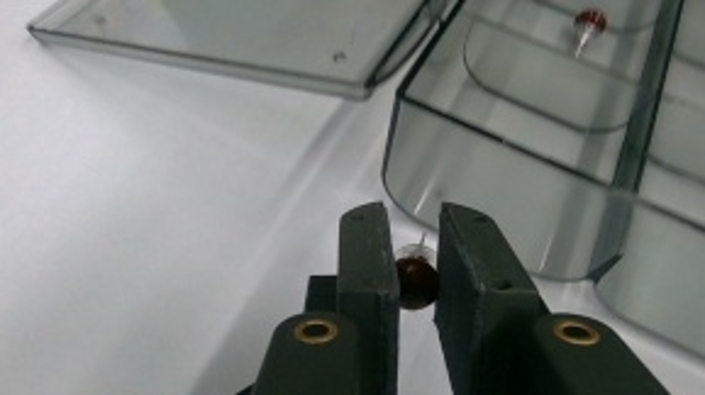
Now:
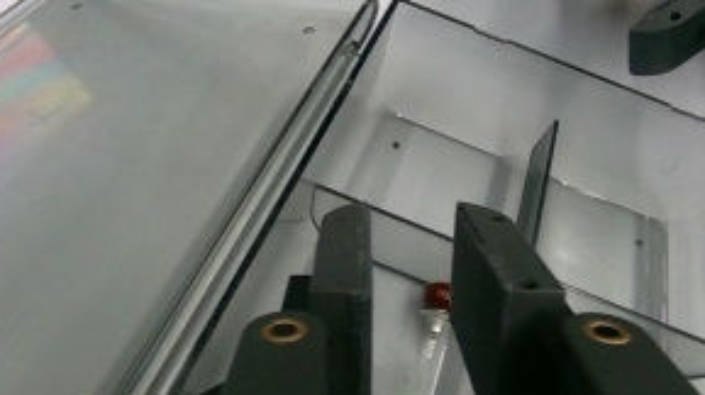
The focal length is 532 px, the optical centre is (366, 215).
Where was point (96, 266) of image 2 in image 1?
out of view
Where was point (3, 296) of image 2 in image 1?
[307, 4]
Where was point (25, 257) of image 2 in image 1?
out of view
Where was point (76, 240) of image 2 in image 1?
out of view
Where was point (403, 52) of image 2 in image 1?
out of view
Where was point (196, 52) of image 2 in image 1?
out of view
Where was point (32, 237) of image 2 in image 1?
out of view
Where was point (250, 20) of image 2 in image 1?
out of view
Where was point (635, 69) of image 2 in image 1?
out of view
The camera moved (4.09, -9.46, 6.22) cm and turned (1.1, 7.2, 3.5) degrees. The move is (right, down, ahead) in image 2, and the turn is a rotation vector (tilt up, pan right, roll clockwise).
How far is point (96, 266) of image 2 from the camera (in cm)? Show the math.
In image 1: out of view, so can't triangulate
Depth ≈ 14.3 cm
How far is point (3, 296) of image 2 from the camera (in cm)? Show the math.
In image 1: (307, 4)
Lens distortion: small
Without the rotation = (307, 4) rotated by (-1.1, -7.2, -3.5) degrees = (226, 17)
Disparity in y = 17 - 296 = -279 px
Pixels from centre = 17 - 215 = -198 px
Depth = (focal length · move down - pixels from centre · move ahead) / disparity = (532 · (-9.46) - (-198) · 6.22) / (-279) = (-5032.72 - (-1231.56)) / (-279) = -3801.16 / (-279) = 13.6 cm
